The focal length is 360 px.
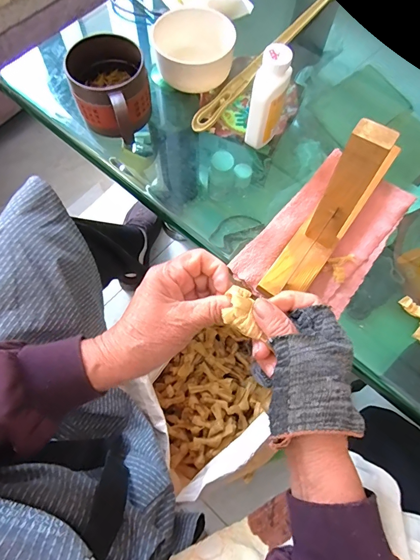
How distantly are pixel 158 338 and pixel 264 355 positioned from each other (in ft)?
0.276

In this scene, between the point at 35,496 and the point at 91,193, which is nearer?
the point at 35,496

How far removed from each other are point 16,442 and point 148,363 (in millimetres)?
105

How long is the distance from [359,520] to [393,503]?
0.133m

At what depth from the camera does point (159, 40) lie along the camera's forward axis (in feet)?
1.656

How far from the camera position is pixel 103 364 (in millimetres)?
274

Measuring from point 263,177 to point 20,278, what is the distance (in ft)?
1.767

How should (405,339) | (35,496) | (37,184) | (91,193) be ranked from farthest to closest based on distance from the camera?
(91,193) → (405,339) → (37,184) → (35,496)

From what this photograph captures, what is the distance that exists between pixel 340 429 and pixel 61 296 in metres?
0.333

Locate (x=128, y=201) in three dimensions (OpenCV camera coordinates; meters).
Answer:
(-0.229, -0.222, 1.016)

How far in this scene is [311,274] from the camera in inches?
15.63

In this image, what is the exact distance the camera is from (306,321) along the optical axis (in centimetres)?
28.7

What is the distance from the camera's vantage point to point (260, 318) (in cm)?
27.8

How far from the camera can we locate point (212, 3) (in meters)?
0.544

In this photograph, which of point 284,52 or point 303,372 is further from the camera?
point 284,52

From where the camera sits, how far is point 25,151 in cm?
103.9

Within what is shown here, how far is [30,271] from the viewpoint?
16.44 inches

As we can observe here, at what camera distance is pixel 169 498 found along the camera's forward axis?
0.409m

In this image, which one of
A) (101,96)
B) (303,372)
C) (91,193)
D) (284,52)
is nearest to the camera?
(303,372)

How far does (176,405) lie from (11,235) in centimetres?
44.1

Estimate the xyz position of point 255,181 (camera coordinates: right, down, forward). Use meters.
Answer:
(0.098, -0.212, 0.780)

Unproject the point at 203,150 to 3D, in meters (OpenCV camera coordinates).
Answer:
(-0.014, -0.261, 0.732)

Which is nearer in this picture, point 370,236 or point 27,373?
point 27,373
